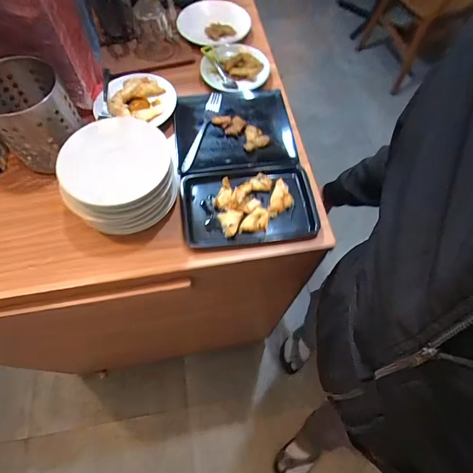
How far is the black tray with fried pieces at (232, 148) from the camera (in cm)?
57.3
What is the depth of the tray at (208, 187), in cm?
50.9
